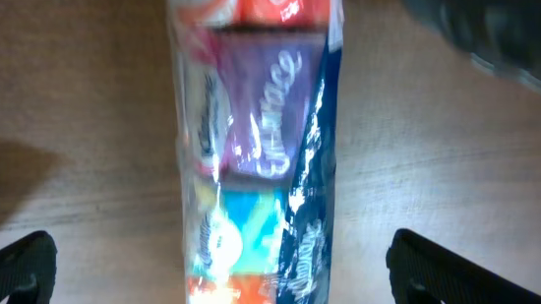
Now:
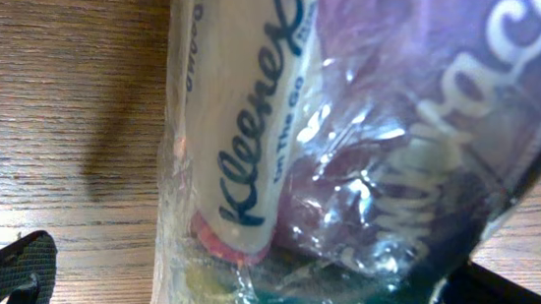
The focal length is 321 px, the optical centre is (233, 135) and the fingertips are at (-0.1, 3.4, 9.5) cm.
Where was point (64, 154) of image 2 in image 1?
[121, 154]
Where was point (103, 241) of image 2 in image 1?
[147, 208]
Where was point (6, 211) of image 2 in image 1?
[90, 193]
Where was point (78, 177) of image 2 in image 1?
[130, 168]
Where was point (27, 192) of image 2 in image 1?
[101, 180]
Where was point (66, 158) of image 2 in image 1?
[122, 156]
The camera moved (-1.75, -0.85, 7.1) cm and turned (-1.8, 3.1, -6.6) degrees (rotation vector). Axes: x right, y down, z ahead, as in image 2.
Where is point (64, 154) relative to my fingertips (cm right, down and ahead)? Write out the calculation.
Match in image 1: (121, 154)
Lens distortion: small
With the camera's turn undone = (121, 154) rotated by (1.8, -3.1, 6.6) degrees = (100, 130)
Disparity in x = 100 - 64 = 36 px
Pixels from centre = 100 - 233 = -133 px
Depth = (focal length * move right - pixels from centre * move ahead) / disparity = (321 * (-1.75) - (-133) * 7.1) / 36 = (-561.75 - (-944.3)) / 36 = 382.55 / 36 = 10.6 cm
Right of the camera = (x - centre x) * depth / focal length = (64 - 233) * 10.6 / 321 = -5.6 cm
Down from the camera = (y - centre y) * depth / focal length = (154 - 135) * 10.6 / 321 = 0.6 cm
From the fingertips = (right, down, depth) - fingertips = (-5.6, 0.6, 10.6) - (-0.1, 3.4, 9.5) = (-5.5, -2.8, 1.1) cm
Would closing now pinch that exact spot? no
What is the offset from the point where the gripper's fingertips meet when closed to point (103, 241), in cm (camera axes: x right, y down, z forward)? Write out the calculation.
Match in image 1: (147, 208)
Lens distortion: small
With the camera's turn undone = (147, 208) rotated by (1.8, -3.1, 6.6) degrees = (121, 187)
Disparity in y = 187 - 241 = -54 px
Pixels from centre = 187 - 135 = 52 px
Depth = (focal length * move down - pixels from centre * move ahead) / disparity = (321 * (-0.85) - 52 * 7.1) / (-54) = (-272.85 - 369.2) / (-54) = -642.05 / (-54) = 11.9 cm
Right of the camera = (x - centre x) * depth / focal length = (103 - 233) * 11.9 / 321 = -4.8 cm
Down from the camera = (y - centre y) * depth / focal length = (241 - 135) * 11.9 / 321 = 3.9 cm
From the fingertips = (right, down, depth) - fingertips = (-4.8, 3.9, 11.9) - (-0.1, 3.4, 9.5) = (-4.7, 0.5, 2.4) cm
Would closing now pinch that exact spot? no
